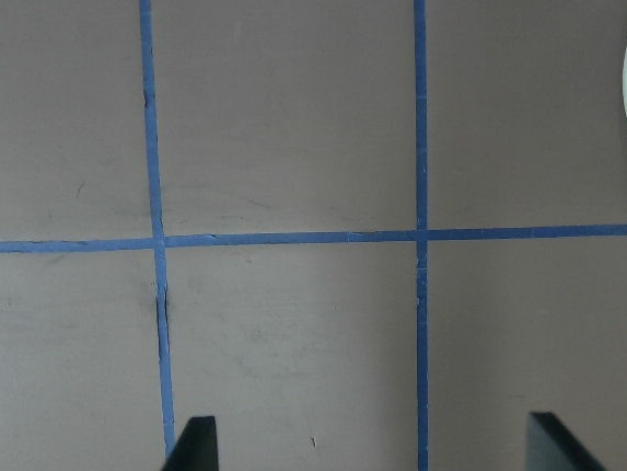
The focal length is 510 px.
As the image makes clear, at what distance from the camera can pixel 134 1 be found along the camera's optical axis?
449 mm

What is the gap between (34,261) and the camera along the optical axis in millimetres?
478

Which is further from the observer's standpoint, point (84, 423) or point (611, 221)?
point (84, 423)

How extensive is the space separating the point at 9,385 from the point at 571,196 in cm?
55.2

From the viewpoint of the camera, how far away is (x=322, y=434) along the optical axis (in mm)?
476

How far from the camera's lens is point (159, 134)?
459mm

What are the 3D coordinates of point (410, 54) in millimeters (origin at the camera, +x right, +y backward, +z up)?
(84, -438, 157)

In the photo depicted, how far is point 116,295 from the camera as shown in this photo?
0.48m

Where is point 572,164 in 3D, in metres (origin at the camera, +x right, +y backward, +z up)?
(0.228, -0.438, 0.062)

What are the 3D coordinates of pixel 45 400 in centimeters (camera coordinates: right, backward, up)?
(-25.7, -49.1, -15.8)

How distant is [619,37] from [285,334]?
0.39 m

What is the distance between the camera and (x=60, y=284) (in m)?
0.48

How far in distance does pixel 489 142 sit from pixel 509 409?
245mm

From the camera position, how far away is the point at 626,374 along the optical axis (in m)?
0.45

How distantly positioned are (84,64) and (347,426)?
40.7 cm

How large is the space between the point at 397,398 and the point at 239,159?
10.38 inches

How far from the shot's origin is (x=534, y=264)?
44.8 centimetres

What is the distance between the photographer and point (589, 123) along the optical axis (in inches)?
17.06

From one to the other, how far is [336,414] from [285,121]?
275 millimetres

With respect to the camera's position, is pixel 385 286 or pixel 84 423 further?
pixel 84 423
